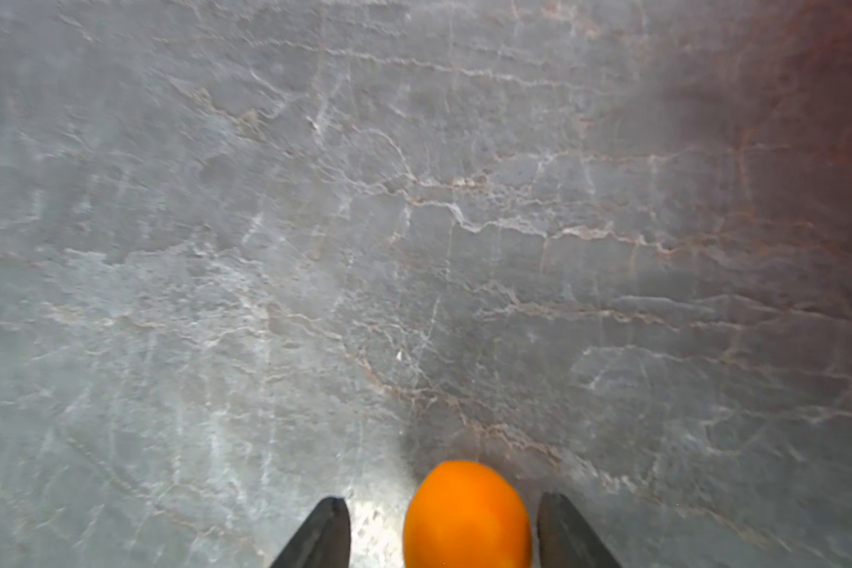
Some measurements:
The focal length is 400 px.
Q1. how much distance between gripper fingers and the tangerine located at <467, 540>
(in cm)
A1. 0.8 centimeters

